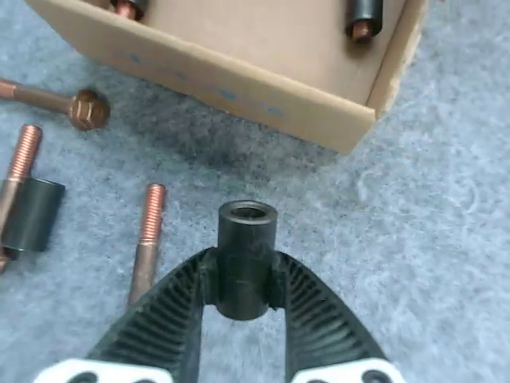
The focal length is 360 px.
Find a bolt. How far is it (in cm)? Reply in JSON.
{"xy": [88, 111], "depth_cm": 17.5}
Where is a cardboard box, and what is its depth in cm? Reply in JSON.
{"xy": [276, 64], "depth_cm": 18.8}
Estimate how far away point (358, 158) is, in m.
0.179
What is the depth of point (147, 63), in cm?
16.6
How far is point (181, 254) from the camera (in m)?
0.177
